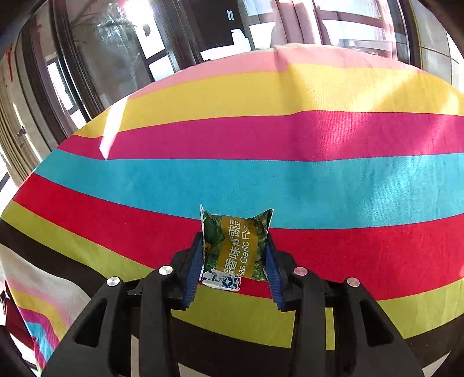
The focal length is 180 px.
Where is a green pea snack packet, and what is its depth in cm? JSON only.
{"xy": [234, 242], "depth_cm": 10.9}
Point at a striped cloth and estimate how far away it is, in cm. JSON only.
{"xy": [347, 141], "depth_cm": 13.4}
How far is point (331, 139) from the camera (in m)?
0.138
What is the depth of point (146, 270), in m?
0.175
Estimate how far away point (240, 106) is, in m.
0.165
